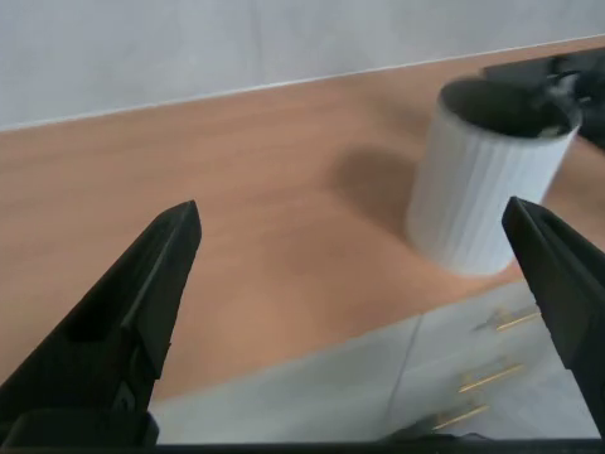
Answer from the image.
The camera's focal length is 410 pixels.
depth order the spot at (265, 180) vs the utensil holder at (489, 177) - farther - the spot at (265, 180)
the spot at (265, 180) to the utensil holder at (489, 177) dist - 13.9 in
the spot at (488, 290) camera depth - 20.0 in
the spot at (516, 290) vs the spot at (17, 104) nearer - the spot at (516, 290)
